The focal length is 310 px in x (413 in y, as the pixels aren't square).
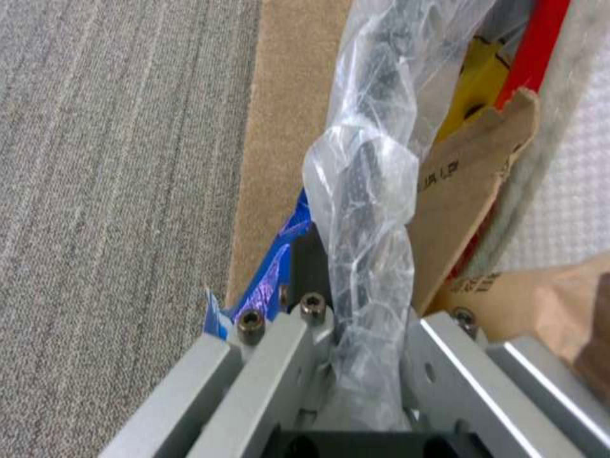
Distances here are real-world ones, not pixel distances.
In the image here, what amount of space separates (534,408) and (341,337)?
0.171ft

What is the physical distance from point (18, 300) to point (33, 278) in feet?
0.077

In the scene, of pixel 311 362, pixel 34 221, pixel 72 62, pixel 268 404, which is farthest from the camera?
pixel 72 62

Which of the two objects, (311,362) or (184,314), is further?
(184,314)

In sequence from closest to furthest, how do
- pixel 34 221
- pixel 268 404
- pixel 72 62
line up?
1. pixel 268 404
2. pixel 34 221
3. pixel 72 62

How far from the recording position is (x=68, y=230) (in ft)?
1.337

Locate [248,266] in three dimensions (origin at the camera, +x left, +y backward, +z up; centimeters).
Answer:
(7.4, -41.7, -3.5)

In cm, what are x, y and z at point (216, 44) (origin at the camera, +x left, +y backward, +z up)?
(15.0, -53.1, 24.1)

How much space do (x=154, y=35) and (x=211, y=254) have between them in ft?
1.029

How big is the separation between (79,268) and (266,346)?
0.419m

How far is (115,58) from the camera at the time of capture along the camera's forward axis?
0.494 meters

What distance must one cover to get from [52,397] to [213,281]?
201 mm

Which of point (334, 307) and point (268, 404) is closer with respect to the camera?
point (268, 404)

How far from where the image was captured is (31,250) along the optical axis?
393 millimetres

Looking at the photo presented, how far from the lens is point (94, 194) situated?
1.401 ft

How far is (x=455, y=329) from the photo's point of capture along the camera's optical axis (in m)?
0.087

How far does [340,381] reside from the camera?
0.329ft

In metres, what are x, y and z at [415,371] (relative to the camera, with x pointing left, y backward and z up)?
(-0.034, -0.095, -0.032)

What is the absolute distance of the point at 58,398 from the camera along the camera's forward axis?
35.0 cm

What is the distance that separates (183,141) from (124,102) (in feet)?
0.351

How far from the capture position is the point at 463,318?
0.098 m

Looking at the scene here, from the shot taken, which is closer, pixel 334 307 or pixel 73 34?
pixel 334 307

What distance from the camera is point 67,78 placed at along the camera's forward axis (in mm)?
473
